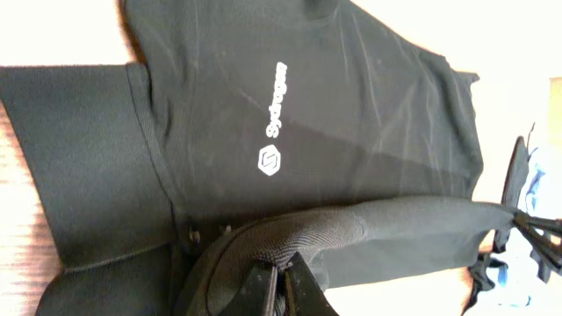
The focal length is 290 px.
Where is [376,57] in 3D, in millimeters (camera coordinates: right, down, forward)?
(109, -118, 329)

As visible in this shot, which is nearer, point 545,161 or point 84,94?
point 84,94

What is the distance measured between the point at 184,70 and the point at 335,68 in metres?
0.154

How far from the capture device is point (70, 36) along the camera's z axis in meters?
0.162

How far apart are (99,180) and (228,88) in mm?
109

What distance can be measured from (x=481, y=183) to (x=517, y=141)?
8.43 inches

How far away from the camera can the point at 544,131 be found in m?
0.782

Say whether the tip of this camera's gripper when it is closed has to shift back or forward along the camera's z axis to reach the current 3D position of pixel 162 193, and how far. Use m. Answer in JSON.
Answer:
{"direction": "forward", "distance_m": 0.085}

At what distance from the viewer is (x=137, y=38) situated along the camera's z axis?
182 millimetres

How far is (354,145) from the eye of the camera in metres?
0.312

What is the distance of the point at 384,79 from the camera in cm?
33.9

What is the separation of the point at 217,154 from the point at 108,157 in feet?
0.238

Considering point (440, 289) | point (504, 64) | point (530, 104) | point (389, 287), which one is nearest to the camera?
point (389, 287)

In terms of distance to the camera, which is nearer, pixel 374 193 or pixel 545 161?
pixel 374 193

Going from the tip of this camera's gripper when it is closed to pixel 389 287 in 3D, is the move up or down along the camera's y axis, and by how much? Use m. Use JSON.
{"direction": "down", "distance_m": 0.130}

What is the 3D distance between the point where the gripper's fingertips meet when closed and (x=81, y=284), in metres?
0.125

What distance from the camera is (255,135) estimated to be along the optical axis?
0.237 meters

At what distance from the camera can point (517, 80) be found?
2.074 ft

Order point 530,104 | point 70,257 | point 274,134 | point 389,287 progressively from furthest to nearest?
point 530,104 → point 389,287 → point 274,134 → point 70,257

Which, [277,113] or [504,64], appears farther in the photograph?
[504,64]

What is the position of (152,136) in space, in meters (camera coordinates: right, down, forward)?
(-0.085, -0.015, 0.187)

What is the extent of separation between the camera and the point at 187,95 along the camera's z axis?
20.3cm

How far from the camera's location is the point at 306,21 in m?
0.265

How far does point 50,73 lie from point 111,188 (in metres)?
0.072

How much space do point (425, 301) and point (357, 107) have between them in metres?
0.316

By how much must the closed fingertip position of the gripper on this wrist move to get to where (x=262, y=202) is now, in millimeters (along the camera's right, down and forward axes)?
(-16, 3, 148)

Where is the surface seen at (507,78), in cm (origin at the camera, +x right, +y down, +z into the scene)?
(47.1, -16.8, 59.0)
